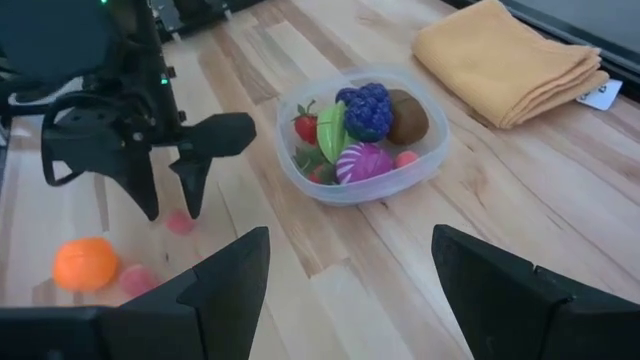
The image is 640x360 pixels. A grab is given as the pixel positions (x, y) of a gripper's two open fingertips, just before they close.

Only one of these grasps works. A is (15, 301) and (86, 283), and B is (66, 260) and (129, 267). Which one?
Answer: B

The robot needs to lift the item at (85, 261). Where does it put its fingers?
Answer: [[66, 304], [120, 236]]

